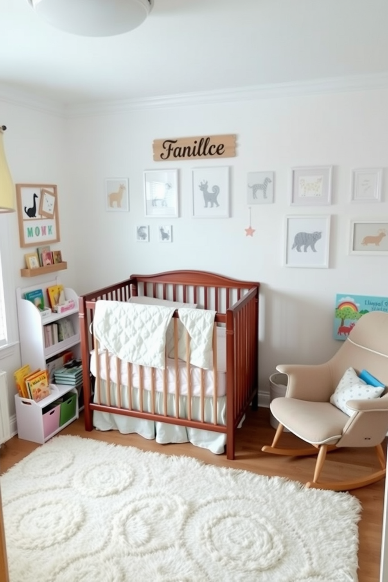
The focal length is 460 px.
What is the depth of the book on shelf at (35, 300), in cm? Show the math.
Edge pixels: (40, 288), (40, 310)
Actual span ≈ 15.9 cm
Span in pixels = 310 − 288 = 22 px
Distance from the camera = focal length × actual span / span in pixels = 460 × 15.9 / 22 = 332.5 cm
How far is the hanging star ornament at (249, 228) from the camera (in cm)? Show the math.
Edge pixels: (251, 207), (246, 236)
Actual span ≈ 21.4 cm
Span in pixels = √((251 − 246)² + (236 − 207)²) = 29 px
Distance from the camera = focal length × actual span / span in pixels = 460 × 21.4 / 29 = 339.4 cm
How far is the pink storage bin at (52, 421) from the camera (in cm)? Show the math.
Edge pixels: (58, 404), (44, 438)
Actual span ≈ 25.2 cm
Span in pixels = √((58 − 44)² + (438 − 404)²) = 37 px
Distance from the camera = focal length × actual span / span in pixels = 460 × 25.2 / 37 = 313.3 cm
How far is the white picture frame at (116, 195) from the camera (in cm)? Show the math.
Edge pixels: (117, 178), (117, 211)
Actual span ≈ 26.2 cm
Span in pixels = 211 − 178 = 33 px
Distance from the camera = focal length × actual span / span in pixels = 460 × 26.2 / 33 = 365.2 cm
